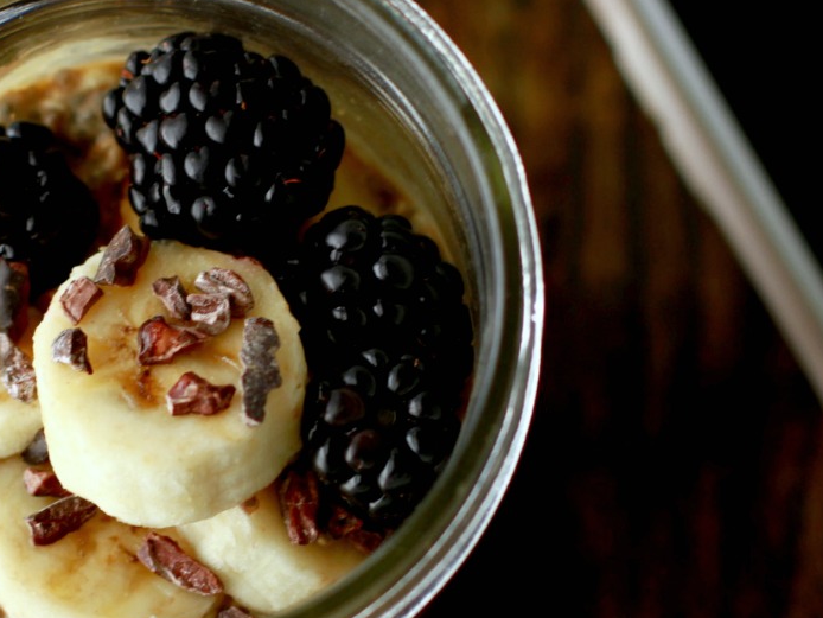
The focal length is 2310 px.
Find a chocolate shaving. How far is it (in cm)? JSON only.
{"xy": [259, 368], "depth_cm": 23.1}
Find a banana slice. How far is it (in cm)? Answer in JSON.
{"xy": [135, 394], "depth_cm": 23.7}
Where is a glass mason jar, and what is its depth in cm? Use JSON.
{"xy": [69, 26], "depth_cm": 26.4}
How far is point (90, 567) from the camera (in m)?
0.247
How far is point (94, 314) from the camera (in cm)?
24.0
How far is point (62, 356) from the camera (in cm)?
23.5
